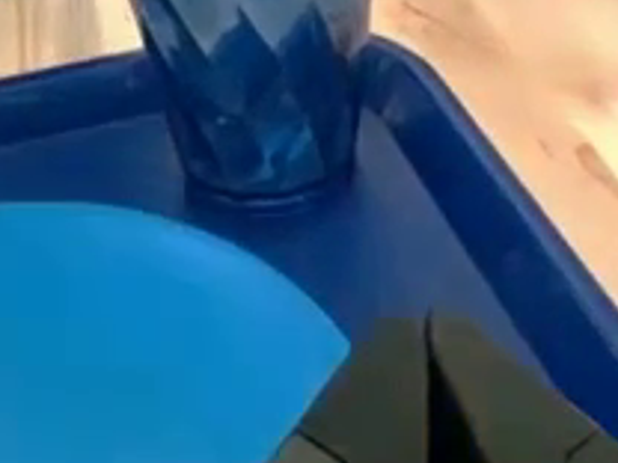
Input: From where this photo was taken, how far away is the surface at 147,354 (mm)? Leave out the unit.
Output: 289
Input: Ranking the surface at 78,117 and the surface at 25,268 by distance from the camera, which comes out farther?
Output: surface at 78,117
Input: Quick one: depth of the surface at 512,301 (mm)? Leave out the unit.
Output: 306
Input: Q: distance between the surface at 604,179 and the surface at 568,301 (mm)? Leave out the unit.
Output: 83
